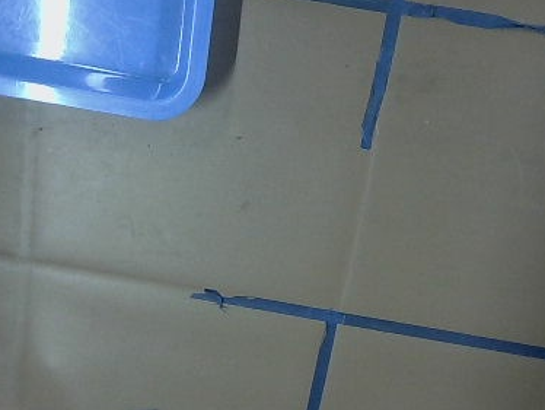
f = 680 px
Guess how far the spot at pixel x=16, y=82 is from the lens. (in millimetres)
468 mm or so.
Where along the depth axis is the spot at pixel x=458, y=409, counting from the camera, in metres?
0.55 m from the camera.
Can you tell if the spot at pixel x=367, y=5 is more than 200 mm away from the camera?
Yes
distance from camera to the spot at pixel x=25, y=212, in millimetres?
Somewhere near 531 mm.
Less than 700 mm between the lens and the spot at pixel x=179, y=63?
Yes
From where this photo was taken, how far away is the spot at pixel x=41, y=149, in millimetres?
I'd say 513 mm.
